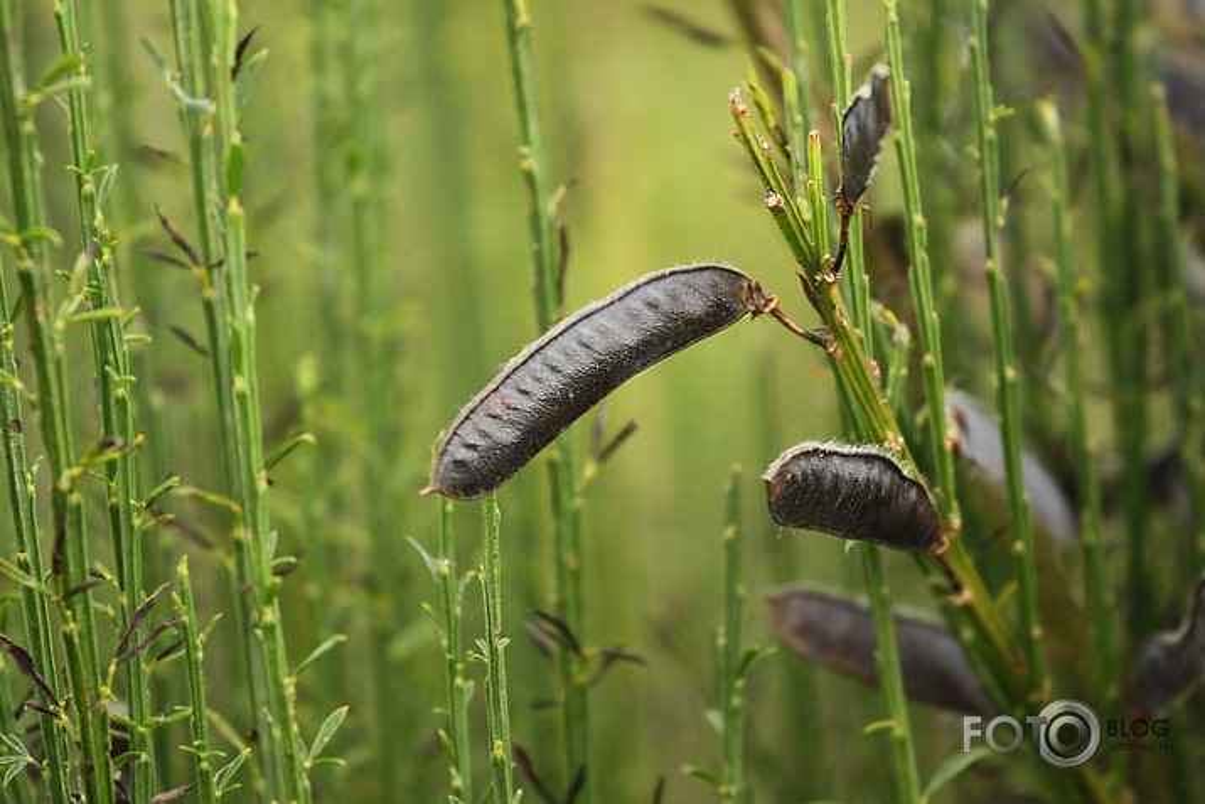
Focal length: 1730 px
For this photo, is the green stem at (1084, 425) or the plant stem at (885, 430) closer to the camera?
plant stem
How far is the hairy seed pod at (585, 369) from where the picture was taken? (in cm) A rough figure will do. Number only.
18
Could you tell me whether the hairy seed pod at (585, 369) would fit into a gap 2 cm wide? Reply YES or NO.
YES
The green stem at (1084, 425) from the plant stem at (885, 430), distance? (in cm) A rough figure will do. Number only.
6
What's the span of the hairy seed pod at (585, 369) along its longest direction? (in cm) A rough figure will do. Number only.
4
